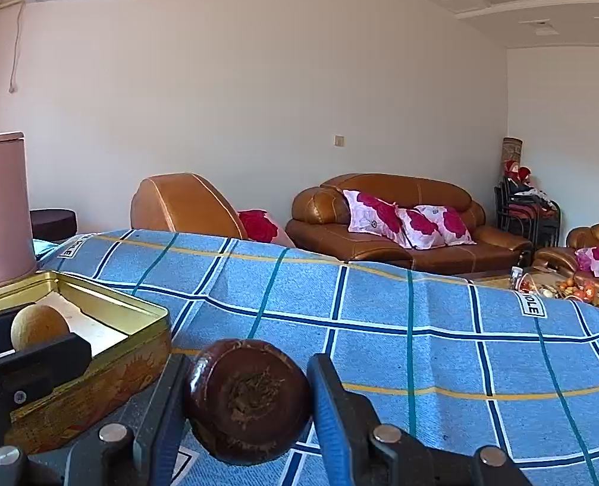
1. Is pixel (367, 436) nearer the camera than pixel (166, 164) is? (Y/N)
Y
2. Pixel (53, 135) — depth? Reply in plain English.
2.00 m, roughly.
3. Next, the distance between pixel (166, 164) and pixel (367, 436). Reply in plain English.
Around 2.59 m, point to point.
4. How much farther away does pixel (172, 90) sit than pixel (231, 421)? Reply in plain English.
2.21 m behind.
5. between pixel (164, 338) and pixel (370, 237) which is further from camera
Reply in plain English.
That would be pixel (370, 237).
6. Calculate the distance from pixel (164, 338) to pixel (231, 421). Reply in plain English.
Somewhere around 0.21 m.
